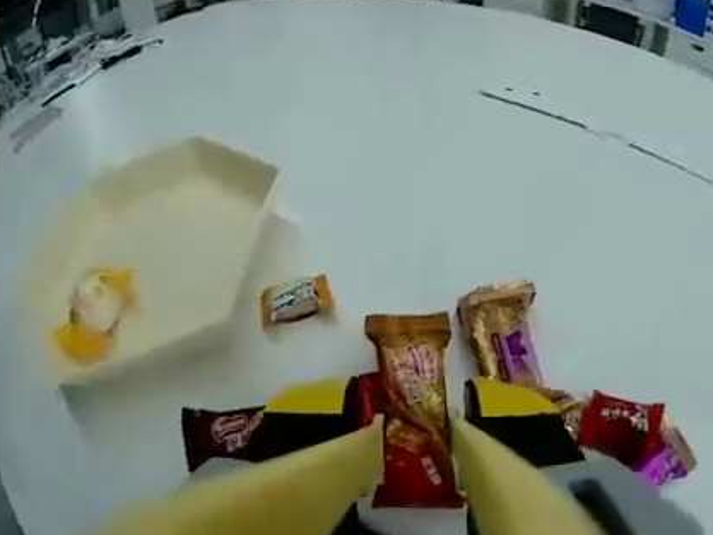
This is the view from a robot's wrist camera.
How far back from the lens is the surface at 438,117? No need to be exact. 32 centimeters
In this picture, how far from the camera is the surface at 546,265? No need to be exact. 20 centimeters
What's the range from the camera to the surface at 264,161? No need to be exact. 23 centimeters
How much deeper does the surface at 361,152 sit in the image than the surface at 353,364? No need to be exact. 11 centimeters
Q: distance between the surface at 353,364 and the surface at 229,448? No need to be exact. 7 centimeters
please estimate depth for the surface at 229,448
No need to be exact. 14 centimeters
